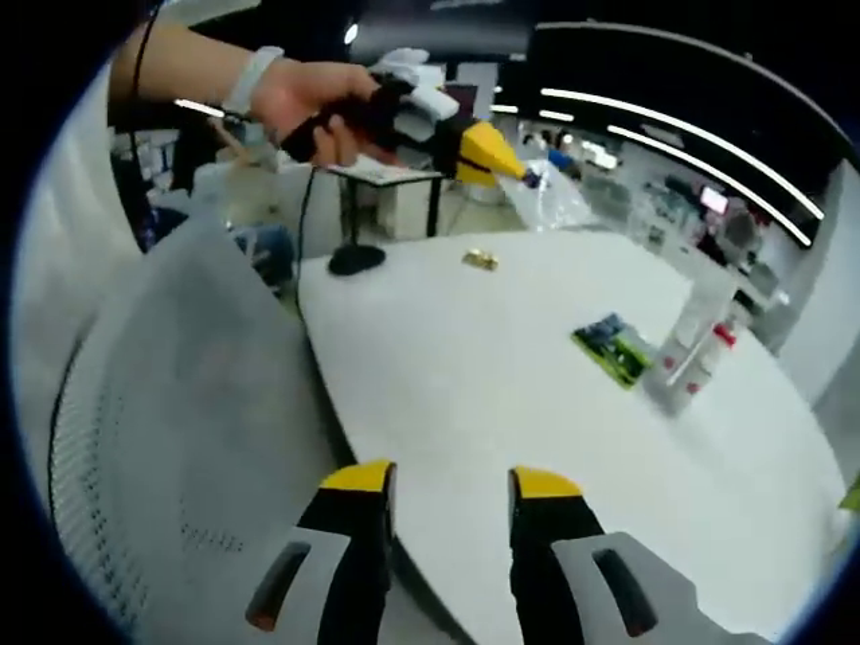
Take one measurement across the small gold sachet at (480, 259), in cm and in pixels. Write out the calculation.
Physical size: about 6.6 cm
Edges: (463, 254), (497, 264)
Size in pixels = sqrt((497 - 463)^2 + (264 - 254)^2) = 35 px
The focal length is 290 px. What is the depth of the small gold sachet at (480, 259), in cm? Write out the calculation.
Distance from the camera = focal length * physical size / size in pixels = 290 * 6.6 / 35 = 54.7 cm
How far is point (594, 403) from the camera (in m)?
0.288
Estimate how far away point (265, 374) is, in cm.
21.6
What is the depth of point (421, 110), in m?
0.148
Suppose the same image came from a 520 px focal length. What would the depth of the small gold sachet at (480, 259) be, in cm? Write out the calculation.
Distance from the camera = focal length * physical size / size in pixels = 520 * 6.6 / 35 = 98.1 cm
